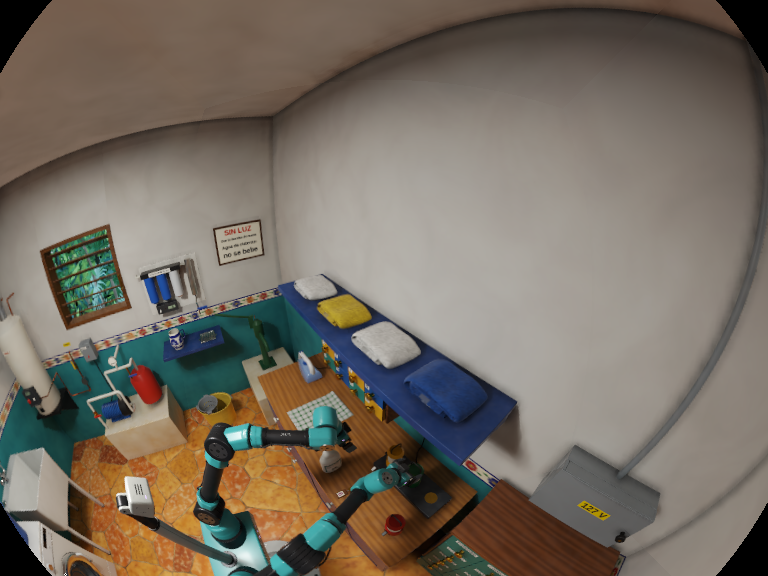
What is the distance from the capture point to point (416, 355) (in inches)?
36.57

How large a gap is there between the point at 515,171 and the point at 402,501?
135.6 centimetres

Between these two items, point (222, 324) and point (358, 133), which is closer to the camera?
point (358, 133)

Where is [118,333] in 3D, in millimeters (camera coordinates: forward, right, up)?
(1472, -2341, -401)

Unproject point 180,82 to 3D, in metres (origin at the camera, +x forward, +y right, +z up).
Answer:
(0.685, -0.927, 0.936)

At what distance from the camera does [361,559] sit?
3.717ft

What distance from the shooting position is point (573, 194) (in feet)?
1.561

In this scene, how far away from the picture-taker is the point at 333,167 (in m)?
1.235

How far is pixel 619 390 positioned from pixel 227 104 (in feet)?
7.588

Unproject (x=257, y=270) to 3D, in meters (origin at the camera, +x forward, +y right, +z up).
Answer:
(2.253, -1.167, 0.161)

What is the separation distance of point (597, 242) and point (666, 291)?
0.680 feet

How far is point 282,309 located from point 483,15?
8.865 ft

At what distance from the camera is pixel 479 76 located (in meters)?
0.542

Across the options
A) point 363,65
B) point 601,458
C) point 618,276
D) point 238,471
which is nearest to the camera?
point 618,276

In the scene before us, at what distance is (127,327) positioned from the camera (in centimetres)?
152.9

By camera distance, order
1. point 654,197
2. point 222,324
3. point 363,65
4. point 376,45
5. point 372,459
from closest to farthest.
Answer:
1. point 654,197
2. point 376,45
3. point 363,65
4. point 372,459
5. point 222,324

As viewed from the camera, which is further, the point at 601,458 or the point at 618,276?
the point at 601,458

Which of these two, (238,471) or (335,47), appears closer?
(335,47)

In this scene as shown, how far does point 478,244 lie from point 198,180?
2092 mm

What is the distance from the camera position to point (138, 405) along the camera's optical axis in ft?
5.145

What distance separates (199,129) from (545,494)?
9.417 ft

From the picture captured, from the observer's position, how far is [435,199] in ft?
2.656

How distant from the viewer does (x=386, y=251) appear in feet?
3.529
